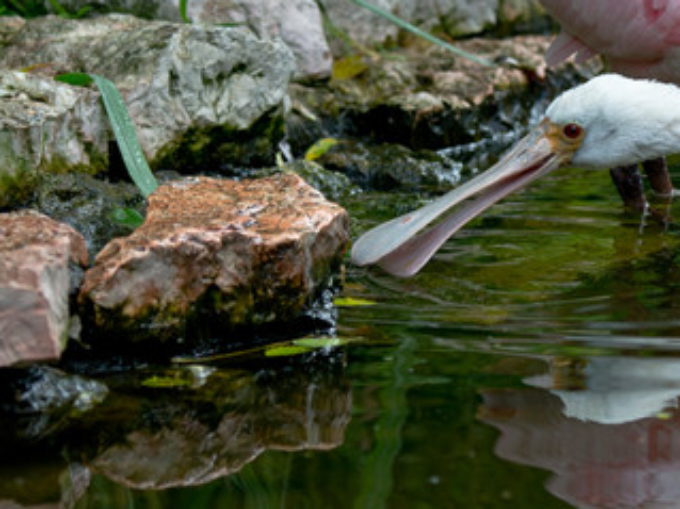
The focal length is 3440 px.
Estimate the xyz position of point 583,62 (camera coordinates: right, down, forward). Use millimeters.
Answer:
(938, -741, 13275)

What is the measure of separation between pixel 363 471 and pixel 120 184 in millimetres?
3016

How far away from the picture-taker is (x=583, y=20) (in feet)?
37.3

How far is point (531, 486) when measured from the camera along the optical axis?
21.2 ft

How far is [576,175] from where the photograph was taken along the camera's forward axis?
39.0 ft

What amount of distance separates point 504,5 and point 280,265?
7001mm

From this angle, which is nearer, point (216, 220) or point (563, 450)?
point (563, 450)

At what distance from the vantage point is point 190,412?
741 centimetres

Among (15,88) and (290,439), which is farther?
(15,88)

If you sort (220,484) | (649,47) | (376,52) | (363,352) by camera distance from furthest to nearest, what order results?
(376,52) → (649,47) → (363,352) → (220,484)

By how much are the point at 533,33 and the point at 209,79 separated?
525 cm

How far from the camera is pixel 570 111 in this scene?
30.5 ft

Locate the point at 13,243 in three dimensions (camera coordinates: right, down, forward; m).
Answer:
(-0.70, -0.02, 7.39)

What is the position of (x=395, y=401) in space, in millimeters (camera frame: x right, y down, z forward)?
(120, 318, 7443)

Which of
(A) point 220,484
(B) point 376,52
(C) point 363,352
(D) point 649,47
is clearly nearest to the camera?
(A) point 220,484

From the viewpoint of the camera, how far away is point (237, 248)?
798 centimetres

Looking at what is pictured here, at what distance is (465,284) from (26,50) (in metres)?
2.02

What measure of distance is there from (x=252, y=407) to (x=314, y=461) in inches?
25.1

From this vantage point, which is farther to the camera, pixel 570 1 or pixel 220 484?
pixel 570 1

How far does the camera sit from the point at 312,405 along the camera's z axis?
7.48 metres

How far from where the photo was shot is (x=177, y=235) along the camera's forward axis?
7.92 metres

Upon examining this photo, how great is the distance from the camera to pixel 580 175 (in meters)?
11.9

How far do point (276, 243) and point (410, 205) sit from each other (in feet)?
9.26
